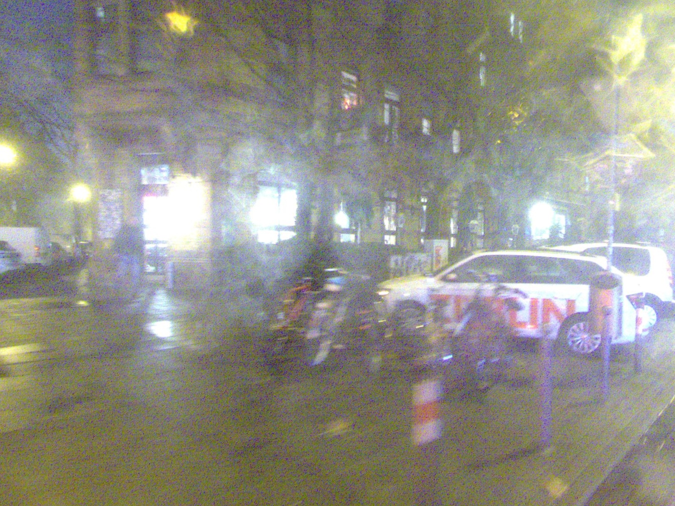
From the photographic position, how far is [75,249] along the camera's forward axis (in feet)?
75.9

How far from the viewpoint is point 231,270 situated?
11.5 meters

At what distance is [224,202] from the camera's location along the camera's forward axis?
488 inches

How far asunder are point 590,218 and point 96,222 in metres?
34.0

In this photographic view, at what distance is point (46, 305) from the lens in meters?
8.98

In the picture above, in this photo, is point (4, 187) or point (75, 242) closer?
point (75, 242)

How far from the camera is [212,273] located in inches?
477

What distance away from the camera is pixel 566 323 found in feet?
20.6

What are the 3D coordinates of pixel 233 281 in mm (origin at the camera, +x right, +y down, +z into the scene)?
(-2527, 679, 10956)

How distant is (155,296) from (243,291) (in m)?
1.95

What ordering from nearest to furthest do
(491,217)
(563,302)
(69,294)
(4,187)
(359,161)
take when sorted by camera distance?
1. (563,302)
2. (359,161)
3. (69,294)
4. (491,217)
5. (4,187)

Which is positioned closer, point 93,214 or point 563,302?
point 563,302

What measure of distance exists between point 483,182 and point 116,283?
57.6ft

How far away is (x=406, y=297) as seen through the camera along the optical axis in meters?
6.98

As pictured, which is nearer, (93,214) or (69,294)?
(69,294)

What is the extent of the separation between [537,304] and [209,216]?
8.80 metres

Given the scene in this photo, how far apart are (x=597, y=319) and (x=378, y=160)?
511 centimetres

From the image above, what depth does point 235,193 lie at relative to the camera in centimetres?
1265

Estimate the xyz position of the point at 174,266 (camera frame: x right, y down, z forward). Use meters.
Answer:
(-4.44, 0.35, 12.28)

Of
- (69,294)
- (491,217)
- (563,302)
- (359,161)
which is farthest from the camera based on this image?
(491,217)

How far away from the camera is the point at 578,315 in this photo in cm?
621

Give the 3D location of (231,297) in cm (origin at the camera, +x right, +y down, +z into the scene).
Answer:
(-238, 95, 1009)

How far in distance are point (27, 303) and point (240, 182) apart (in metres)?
5.83
